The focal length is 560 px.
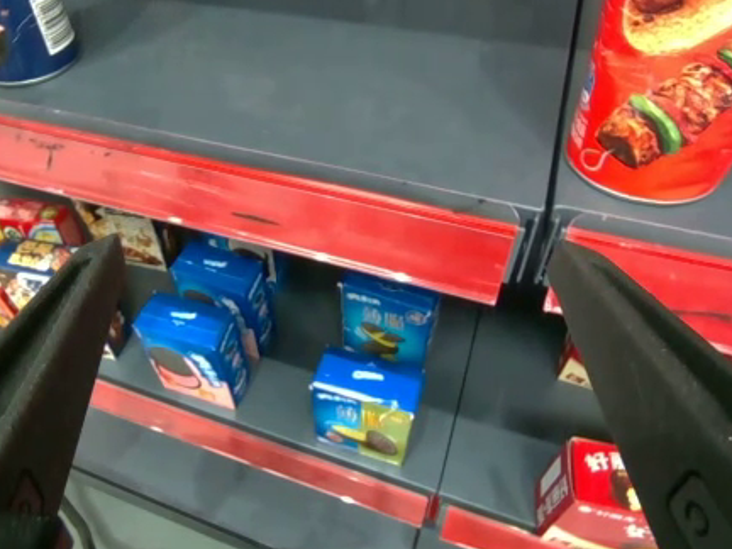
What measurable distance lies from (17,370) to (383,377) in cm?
43.8

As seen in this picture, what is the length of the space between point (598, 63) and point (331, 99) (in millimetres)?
138

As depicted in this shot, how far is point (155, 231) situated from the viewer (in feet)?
2.22

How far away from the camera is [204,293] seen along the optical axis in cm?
56.2

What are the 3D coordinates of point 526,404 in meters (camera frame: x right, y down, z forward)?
(0.173, 0.142, 0.630)

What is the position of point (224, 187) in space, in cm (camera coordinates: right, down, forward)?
(-7.4, -4.6, 28.4)

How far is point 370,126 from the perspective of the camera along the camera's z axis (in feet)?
0.96

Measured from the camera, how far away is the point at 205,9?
0.38 meters

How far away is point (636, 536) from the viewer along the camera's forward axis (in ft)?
1.60

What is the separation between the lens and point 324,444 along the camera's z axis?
1.931 ft

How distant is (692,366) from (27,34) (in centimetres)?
36.0

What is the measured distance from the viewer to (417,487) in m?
0.57

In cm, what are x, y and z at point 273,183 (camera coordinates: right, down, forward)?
(-4.7, -4.5, 27.5)

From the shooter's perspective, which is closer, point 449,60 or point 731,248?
point 731,248

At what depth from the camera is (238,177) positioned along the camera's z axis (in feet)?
0.91

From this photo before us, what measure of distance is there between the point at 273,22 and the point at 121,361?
46.2 cm

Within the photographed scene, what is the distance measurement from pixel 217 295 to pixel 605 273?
1.611ft

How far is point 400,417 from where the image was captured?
0.51 m

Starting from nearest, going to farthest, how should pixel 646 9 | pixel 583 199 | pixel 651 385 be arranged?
1. pixel 651 385
2. pixel 646 9
3. pixel 583 199

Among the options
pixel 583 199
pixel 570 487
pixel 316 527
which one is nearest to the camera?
pixel 583 199

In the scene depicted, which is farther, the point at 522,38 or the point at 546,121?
the point at 522,38

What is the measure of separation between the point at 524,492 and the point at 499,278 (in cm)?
38.4

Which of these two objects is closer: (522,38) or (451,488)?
(522,38)
